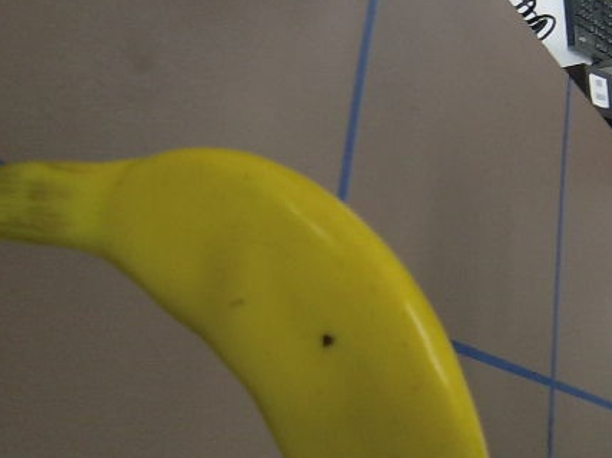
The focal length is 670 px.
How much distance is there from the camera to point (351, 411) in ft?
0.451

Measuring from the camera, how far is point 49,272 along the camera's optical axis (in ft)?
1.080

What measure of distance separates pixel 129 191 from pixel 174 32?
9.80 inches

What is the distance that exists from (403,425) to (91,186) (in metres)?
0.097

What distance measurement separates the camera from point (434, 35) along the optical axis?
0.599 metres

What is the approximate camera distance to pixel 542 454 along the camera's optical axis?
71.1 cm

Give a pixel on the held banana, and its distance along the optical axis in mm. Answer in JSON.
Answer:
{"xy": [327, 332], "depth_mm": 138}

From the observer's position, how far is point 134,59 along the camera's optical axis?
36.7 cm

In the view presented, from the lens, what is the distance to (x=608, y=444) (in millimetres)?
859

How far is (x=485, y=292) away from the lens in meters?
0.640

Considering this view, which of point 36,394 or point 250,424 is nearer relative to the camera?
point 36,394

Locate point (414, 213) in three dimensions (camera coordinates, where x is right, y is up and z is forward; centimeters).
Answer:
(9.2, 1.3, 56.0)

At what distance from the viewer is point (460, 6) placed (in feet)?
2.085

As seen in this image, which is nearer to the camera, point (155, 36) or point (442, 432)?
point (442, 432)

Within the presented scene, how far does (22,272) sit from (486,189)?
0.462 m

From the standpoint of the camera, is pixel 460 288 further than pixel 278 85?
Yes

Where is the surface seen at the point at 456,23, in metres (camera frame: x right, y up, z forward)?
(0.146, 0.200, 0.629)

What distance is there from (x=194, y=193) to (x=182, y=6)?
271 mm
